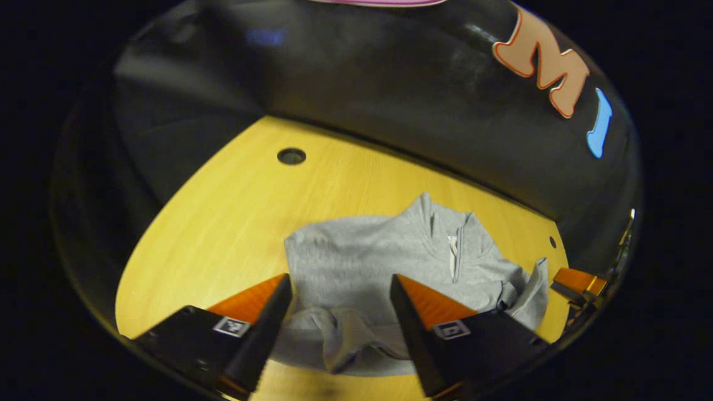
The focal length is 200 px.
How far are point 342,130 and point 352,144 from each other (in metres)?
0.05

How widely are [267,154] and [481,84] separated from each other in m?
0.45

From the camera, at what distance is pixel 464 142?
384mm

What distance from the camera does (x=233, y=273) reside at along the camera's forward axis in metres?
0.20

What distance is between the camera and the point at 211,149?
0.39 meters

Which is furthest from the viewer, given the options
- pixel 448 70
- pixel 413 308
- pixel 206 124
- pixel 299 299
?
pixel 206 124

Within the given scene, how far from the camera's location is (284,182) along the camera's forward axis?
328 millimetres

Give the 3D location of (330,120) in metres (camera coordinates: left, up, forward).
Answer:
(0.052, 0.191, 0.385)

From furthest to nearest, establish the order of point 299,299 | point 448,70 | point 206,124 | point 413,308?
point 206,124, point 448,70, point 299,299, point 413,308

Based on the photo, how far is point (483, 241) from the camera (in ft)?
1.03

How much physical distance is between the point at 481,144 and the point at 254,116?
0.54 metres

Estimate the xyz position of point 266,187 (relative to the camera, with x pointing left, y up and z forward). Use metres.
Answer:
(0.151, 0.025, 0.311)

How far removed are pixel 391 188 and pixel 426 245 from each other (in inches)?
5.95

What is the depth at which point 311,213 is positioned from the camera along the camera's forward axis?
0.988ft

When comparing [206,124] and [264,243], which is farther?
[206,124]

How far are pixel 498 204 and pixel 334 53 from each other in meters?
0.57

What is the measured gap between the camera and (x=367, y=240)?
0.892 ft

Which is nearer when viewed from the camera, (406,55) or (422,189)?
(406,55)

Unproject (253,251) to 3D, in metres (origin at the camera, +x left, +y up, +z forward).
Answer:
(0.136, -0.079, 0.231)

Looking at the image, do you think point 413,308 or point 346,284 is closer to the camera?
point 413,308

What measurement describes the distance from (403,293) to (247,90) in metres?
0.47

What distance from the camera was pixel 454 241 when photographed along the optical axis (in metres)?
0.30

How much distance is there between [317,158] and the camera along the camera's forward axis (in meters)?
0.39
